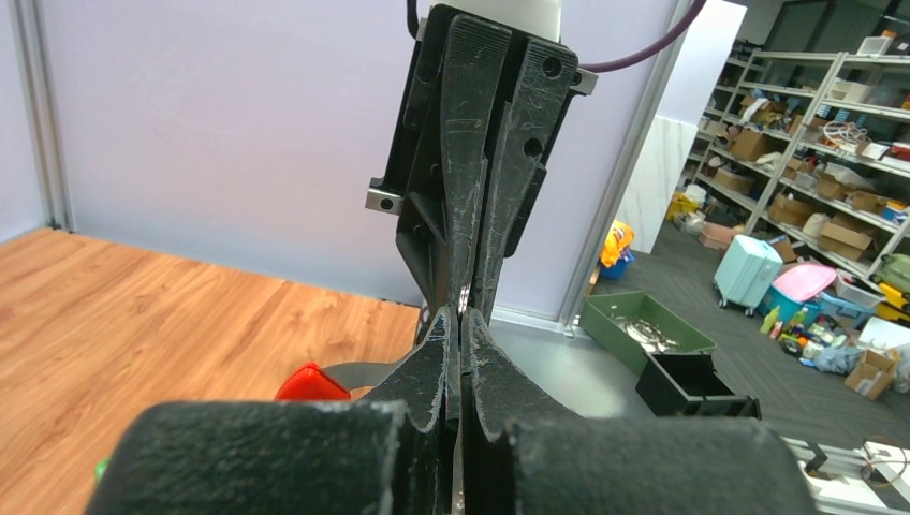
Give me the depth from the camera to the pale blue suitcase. The depth is 3.35 metres.
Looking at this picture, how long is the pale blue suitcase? About 0.51 metres, I think.
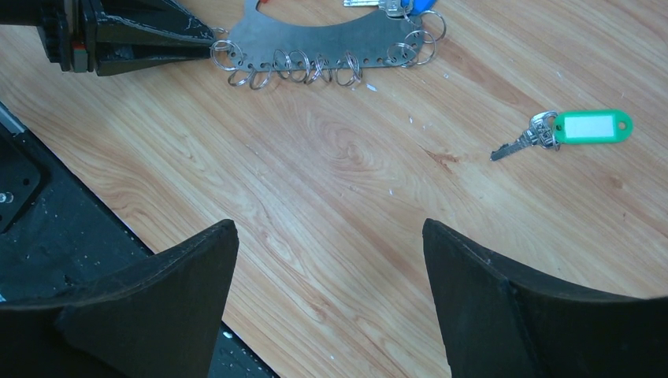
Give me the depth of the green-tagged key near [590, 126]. The depth is 0.22 metres.
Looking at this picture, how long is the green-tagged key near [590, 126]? About 0.05 metres, I think.
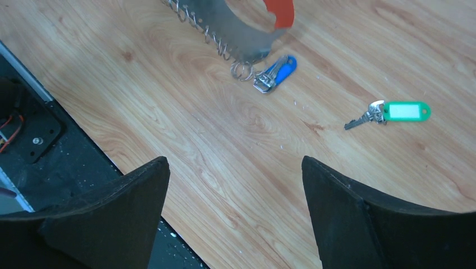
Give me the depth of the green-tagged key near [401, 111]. The depth is 0.26 metres.
